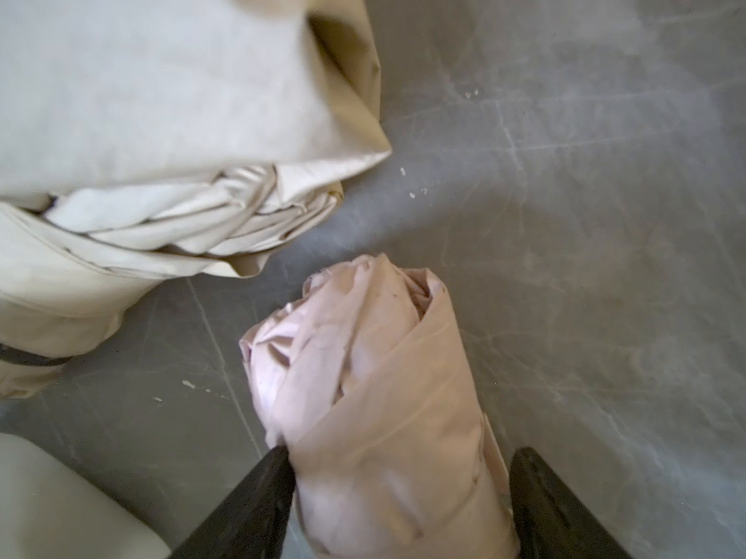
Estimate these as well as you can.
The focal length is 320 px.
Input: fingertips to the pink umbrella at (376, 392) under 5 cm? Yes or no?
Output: yes
